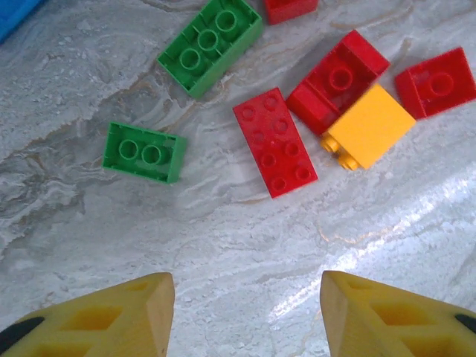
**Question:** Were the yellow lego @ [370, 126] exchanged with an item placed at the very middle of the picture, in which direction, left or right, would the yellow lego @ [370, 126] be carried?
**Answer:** left

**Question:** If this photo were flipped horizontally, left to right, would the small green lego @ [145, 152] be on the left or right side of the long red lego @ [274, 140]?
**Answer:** right

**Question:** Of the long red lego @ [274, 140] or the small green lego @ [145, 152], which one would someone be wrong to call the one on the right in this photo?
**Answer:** the small green lego

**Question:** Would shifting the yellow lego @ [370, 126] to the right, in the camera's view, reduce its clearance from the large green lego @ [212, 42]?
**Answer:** no

